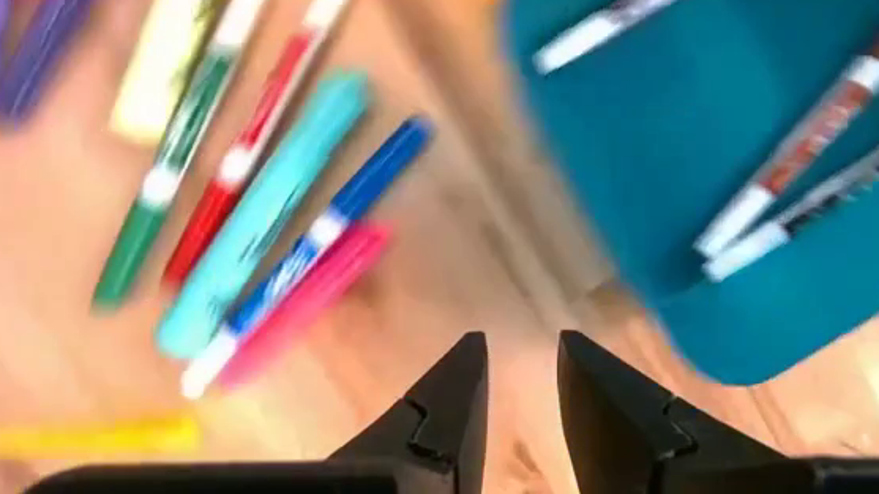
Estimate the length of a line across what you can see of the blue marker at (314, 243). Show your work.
Real size ≈ 12.7 cm
Endpoints: (201, 369), (425, 121)
Size in the image = sqrt((425 - 201)^2 + (369 - 121)^2) = 334 px
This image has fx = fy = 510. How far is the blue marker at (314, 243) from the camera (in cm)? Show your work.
Distance from the camera = focal length * real size / size in the image = 510 * 12.7 / 334 = 19.4 cm
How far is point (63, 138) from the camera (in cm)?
19.3
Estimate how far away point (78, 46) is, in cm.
18.9
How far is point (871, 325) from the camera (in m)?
0.198
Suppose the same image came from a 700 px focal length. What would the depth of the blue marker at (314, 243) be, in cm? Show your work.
Distance from the camera = focal length * real size / size in the image = 700 * 12.7 / 334 = 26.6 cm
